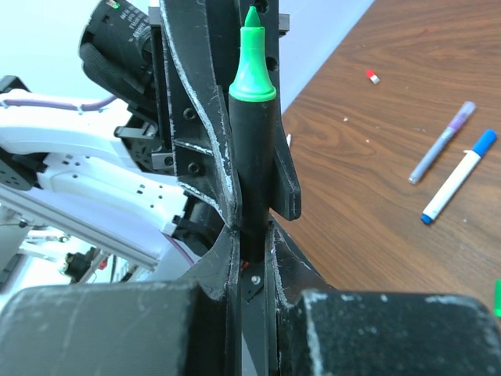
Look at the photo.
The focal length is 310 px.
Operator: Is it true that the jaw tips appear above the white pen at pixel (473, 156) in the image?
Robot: no
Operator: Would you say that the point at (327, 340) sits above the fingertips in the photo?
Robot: no
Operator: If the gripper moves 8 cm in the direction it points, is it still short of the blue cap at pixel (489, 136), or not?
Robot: yes
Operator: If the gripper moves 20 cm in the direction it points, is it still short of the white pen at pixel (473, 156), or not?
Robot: no
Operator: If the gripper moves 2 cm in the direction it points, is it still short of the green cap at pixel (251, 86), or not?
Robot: no
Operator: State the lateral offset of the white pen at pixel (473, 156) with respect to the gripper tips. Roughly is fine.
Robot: right by 24 cm
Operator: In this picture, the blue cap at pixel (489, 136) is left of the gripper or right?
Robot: right
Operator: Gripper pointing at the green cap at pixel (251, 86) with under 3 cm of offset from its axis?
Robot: no
